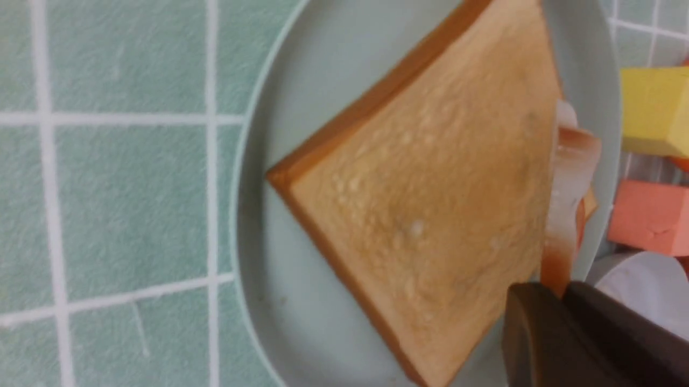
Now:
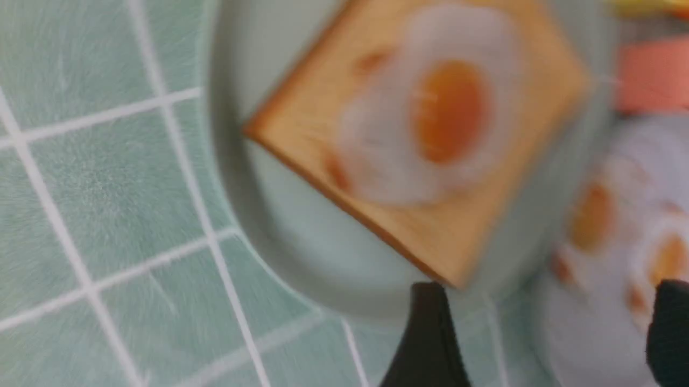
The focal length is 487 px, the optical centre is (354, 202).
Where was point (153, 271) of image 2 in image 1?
[139, 303]
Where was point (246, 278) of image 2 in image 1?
[233, 332]
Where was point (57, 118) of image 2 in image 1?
[95, 108]
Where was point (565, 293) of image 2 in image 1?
out of view
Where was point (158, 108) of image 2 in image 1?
[203, 126]
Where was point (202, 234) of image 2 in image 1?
[204, 273]
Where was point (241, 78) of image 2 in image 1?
[298, 119]
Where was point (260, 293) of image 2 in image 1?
[243, 353]
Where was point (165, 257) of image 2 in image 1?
[157, 290]
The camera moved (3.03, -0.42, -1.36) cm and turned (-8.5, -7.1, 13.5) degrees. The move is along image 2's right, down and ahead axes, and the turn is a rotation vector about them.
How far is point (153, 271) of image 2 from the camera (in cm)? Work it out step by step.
Match in image 1: (139, 303)
Lens distortion: small
Corrected for the turn = (139, 303) rotated by (8.5, 7.1, -13.5) degrees = (231, 264)
Disparity in x = 231 - 153 = 78 px
Pixels from centre = 231 - 354 = -123 px
Depth = (focal length · move right - pixels from centre · move ahead) / disparity = (487 · 3.03 - (-123) · (-1.36)) / 78 = (1475.61 - 167.28) / 78 = 1308.33 / 78 = 16.8 cm
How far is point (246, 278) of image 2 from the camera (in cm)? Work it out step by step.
Match in image 1: (233, 332)
Lens distortion: small
Corrected for the turn = (233, 332) rotated by (8.5, 7.1, -13.5) degrees = (321, 272)
Disparity in x = 321 - 246 = 75 px
Pixels from centre = 321 - 354 = -33 px
Depth = (focal length · move right - pixels from centre · move ahead) / disparity = (487 · 3.03 - (-33) · (-1.36)) / 75 = (1475.61 - 44.88) / 75 = 1430.73 / 75 = 19.1 cm
